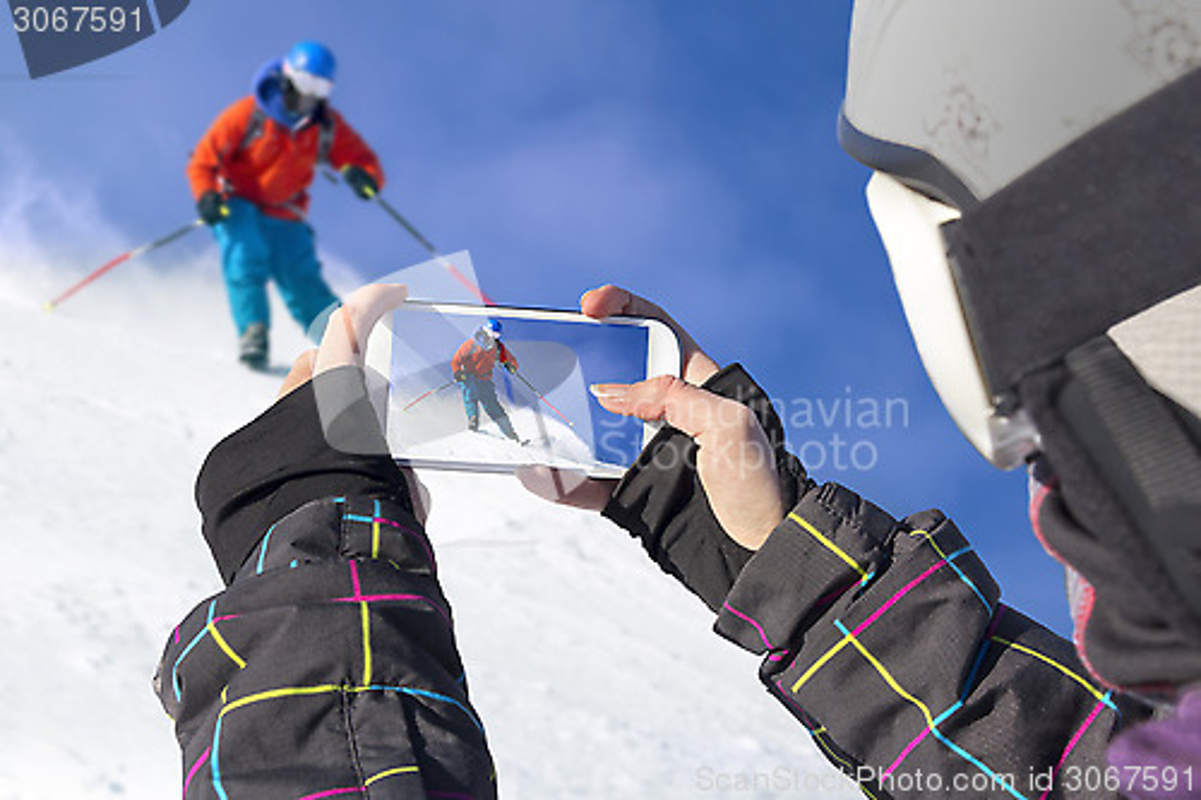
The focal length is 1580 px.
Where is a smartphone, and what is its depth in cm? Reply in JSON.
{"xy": [512, 385], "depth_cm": 73.1}
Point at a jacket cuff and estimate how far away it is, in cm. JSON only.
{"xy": [685, 503], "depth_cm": 64.5}
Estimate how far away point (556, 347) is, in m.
0.72
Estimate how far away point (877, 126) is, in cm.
47.1
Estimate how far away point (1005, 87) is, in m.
0.44
